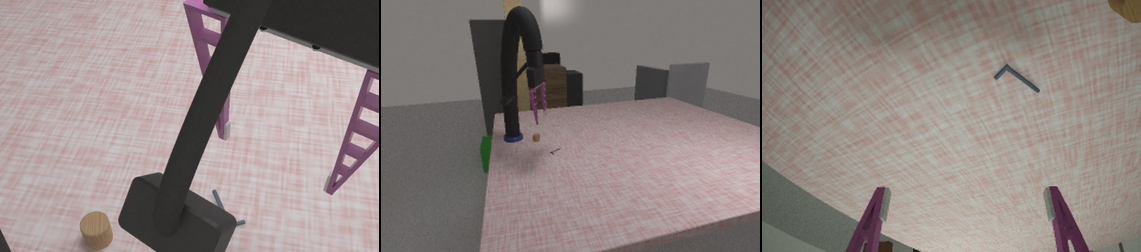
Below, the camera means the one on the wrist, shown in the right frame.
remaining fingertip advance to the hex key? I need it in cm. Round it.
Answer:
15 cm
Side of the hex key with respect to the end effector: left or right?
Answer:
right
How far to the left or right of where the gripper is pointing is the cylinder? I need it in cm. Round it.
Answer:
right by 14 cm
